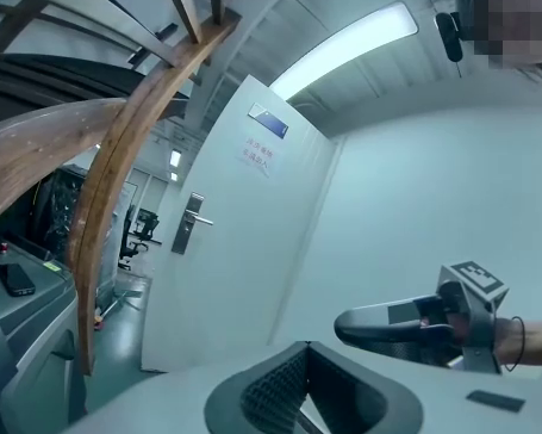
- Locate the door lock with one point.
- [179, 240]
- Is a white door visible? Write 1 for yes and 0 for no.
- 1
